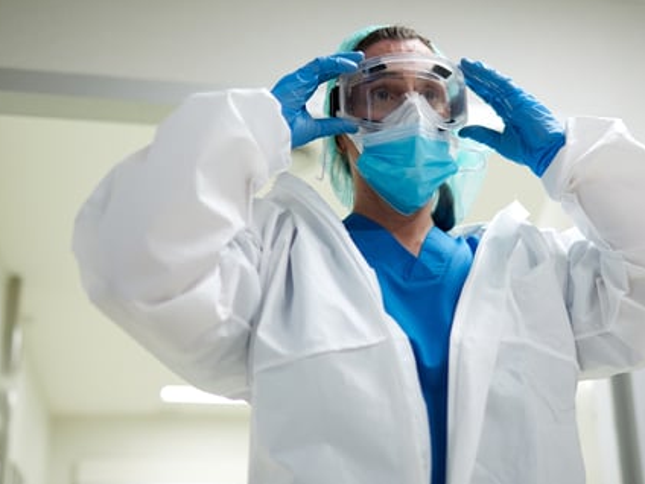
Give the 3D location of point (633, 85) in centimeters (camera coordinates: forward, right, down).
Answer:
(257, 85, -43)

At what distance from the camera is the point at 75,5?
236 centimetres

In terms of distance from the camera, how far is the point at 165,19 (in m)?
2.39

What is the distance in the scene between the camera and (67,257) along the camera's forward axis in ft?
14.6

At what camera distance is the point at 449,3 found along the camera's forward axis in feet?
8.43

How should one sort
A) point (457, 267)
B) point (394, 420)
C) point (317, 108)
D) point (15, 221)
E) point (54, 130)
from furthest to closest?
point (15, 221) → point (54, 130) → point (317, 108) → point (457, 267) → point (394, 420)

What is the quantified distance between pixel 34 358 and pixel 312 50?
12.9 ft

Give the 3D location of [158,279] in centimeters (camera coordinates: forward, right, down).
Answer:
(119, -20, 5)

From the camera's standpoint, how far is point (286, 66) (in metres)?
2.39

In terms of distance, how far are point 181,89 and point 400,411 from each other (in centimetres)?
132

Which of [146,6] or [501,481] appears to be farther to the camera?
[146,6]

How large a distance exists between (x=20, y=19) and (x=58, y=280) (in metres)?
2.57

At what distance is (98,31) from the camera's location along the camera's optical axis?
234 cm

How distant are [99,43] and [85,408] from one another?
502cm

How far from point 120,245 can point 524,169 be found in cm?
145

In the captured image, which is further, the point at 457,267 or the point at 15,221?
the point at 15,221

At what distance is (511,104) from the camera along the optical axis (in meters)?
1.49

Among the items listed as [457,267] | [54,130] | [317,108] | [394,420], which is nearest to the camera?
[394,420]

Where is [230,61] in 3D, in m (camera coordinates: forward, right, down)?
(2.38, -0.23, -0.44)

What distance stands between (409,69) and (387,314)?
407 mm

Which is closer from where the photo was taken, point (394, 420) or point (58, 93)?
point (394, 420)

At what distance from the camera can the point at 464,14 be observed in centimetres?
256

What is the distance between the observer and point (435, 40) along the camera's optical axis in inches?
99.0
